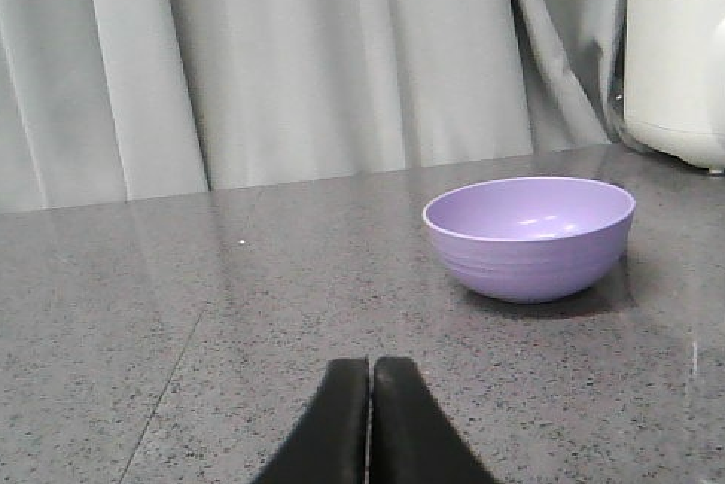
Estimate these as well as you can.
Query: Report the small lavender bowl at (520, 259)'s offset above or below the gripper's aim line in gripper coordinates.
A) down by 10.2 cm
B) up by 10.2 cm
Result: A
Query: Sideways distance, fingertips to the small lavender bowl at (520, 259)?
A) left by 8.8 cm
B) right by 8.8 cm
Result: B
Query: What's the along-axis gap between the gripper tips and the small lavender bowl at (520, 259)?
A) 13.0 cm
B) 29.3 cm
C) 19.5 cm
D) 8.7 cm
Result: B
